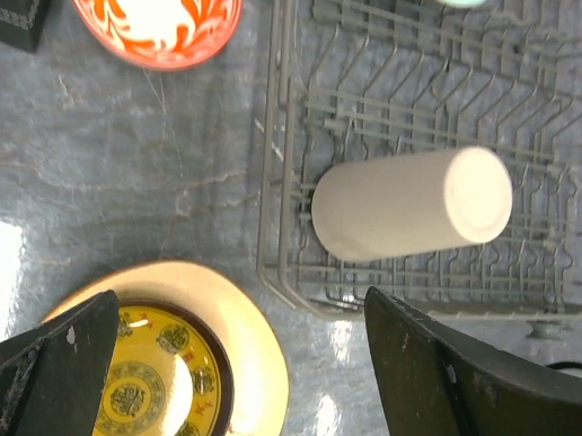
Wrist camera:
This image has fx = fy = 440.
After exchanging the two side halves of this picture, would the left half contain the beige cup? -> yes
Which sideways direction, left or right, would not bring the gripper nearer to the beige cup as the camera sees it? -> left
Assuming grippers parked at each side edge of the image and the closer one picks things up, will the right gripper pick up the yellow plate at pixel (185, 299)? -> no
